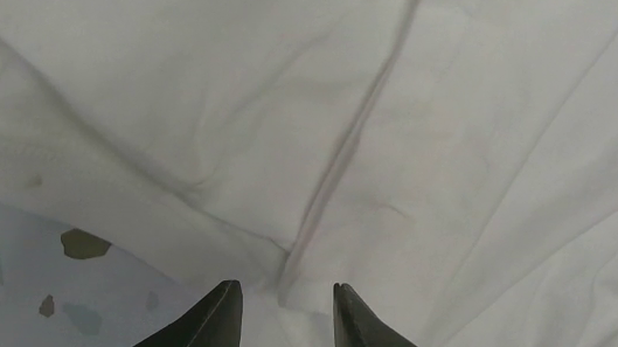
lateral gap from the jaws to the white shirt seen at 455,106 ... 6.6 centimeters right
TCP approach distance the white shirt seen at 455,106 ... 7.2 centimeters
